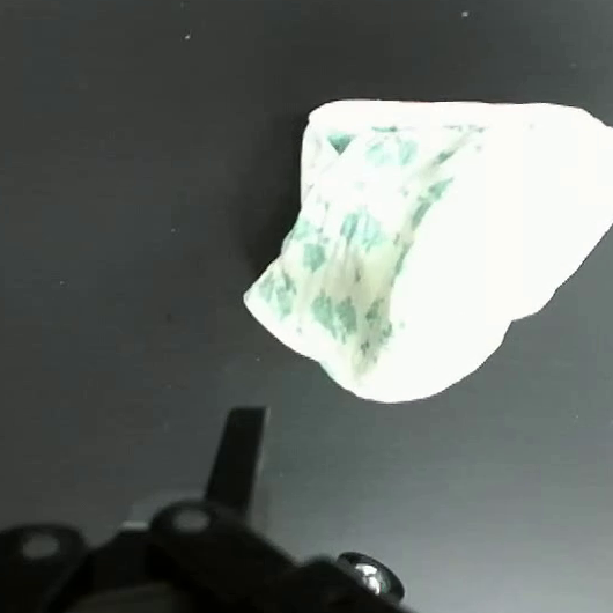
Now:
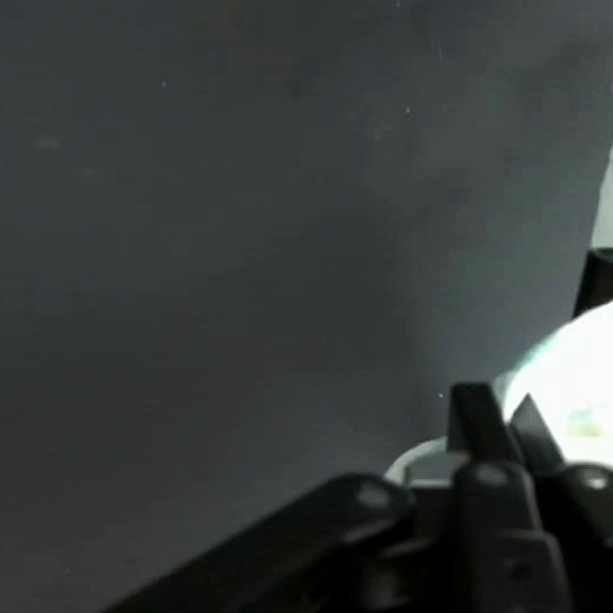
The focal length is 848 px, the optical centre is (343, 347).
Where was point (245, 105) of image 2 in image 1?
[127, 318]
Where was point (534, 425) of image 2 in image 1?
on the gripper
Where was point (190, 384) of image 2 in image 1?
[5, 513]
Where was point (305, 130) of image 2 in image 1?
[171, 350]
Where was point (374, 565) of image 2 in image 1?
on the gripper
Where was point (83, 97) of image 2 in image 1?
out of view
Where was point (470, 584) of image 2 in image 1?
on the gripper
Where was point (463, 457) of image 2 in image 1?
on the gripper
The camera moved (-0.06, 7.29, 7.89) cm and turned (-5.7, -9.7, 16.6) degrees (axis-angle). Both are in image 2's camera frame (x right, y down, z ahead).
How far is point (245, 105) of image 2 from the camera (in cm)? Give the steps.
Same point in image 1: (127, 318)
Lens distortion: small
With the camera's turn undone = (127, 318) rotated by (5.7, 9.7, -16.6) degrees = (261, 277)
Disparity in y = 277 - 105 = 172 px
Pixels from centre = 277 - 347 = -70 px
Depth = (focal length * move down - pixels from centre * move ahead) / disparity = (848 * 7.29 - (-70) * 7.89) / 172 = (6181.92 - (-552.3)) / 172 = 6734.22 / 172 = 39.2 cm
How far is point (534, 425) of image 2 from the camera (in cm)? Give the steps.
Same point in image 1: it moves with the camera, so can't triangulate
Depth ≈ 14.9 cm
